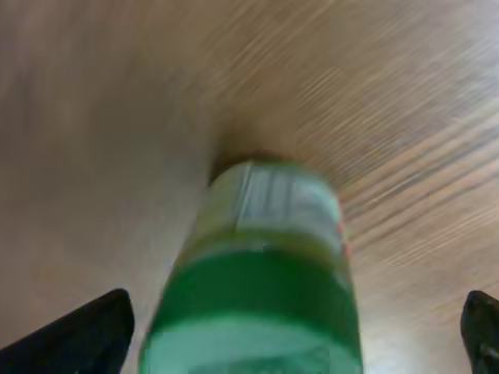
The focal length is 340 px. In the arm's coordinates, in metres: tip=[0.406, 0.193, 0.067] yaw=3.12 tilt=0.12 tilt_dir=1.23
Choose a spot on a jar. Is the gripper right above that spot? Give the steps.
Jar: pixel (266, 281)
Going straight down, the gripper lands at: (292, 309)
Error right in the picture ≈ -0.008 m
Error up in the picture ≈ 0.008 m
Picture right, in the arm's axes = (cos(yaw), sin(yaw)) = (cos(3.12), sin(3.12)) = (-1.000, 0.022)
Picture up, in the arm's axes = (-sin(yaw), cos(yaw)) = (-0.022, -1.000)
Move = error right × picture right + error up × picture up = -0.008 × (-1.000, 0.022) + 0.008 × (-0.022, -1.000) = (0.008, -0.008) m
Target = tip + move = (0.406, 0.193) + (0.008, -0.008) = (0.414, 0.185) m
Distance to move = √(0.008² + (-0.008)²) = 0.011 m
Lined up (within 0.02 m)? 0.011 < 0.02, so yes
